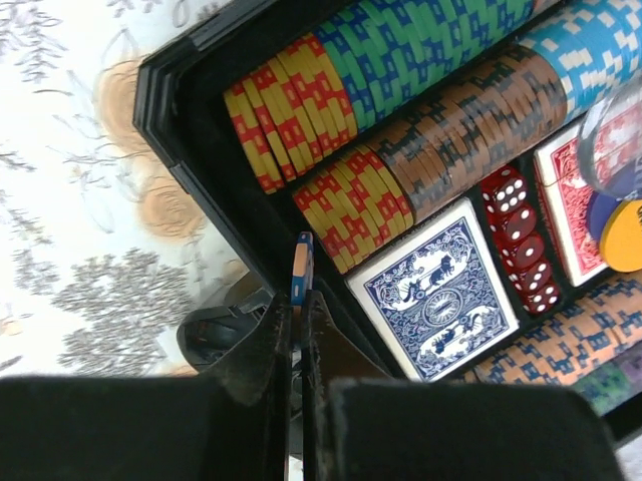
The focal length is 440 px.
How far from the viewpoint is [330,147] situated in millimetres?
142

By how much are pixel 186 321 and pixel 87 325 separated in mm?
43

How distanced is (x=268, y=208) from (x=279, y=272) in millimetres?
23

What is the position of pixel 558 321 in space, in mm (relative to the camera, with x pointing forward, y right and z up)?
(238, 127, -43)

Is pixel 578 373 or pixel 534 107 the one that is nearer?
pixel 534 107

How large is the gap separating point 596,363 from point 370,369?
0.205 metres

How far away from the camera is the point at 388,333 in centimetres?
20.6

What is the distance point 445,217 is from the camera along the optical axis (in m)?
0.190

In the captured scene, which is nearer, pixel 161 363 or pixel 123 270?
pixel 123 270

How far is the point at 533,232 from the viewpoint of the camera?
0.214 m

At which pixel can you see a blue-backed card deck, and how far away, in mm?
[438,293], 206 mm

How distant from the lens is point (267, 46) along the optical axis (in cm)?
13.2

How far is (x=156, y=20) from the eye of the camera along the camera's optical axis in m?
0.148

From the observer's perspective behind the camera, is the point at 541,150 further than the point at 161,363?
No

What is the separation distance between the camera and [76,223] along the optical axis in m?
0.170

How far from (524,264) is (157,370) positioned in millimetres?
188

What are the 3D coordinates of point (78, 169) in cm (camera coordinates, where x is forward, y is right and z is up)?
(16.1, -9.3, 2.7)

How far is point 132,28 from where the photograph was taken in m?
0.147
